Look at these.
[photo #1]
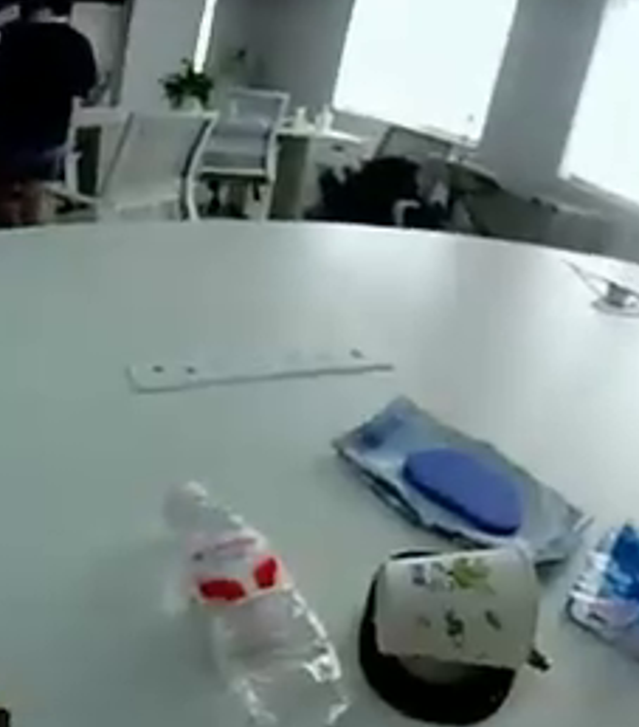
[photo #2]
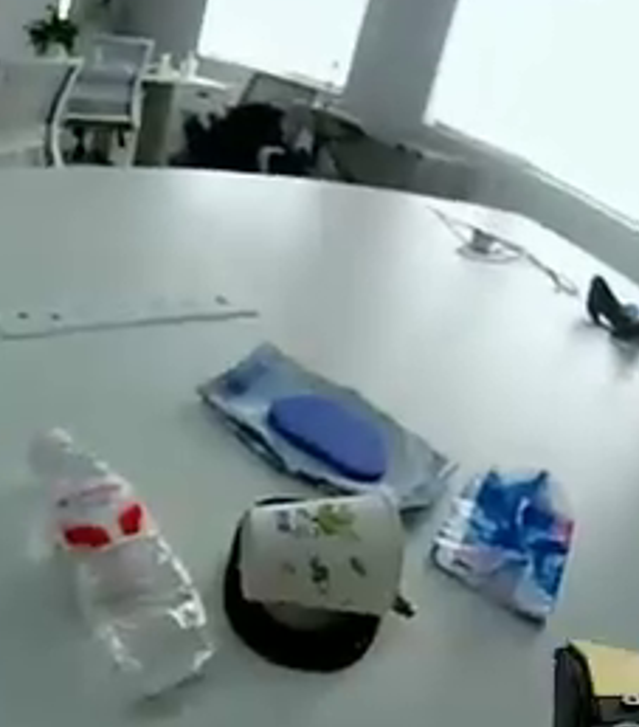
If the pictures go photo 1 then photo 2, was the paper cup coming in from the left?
no

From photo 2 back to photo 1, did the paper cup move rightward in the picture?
yes

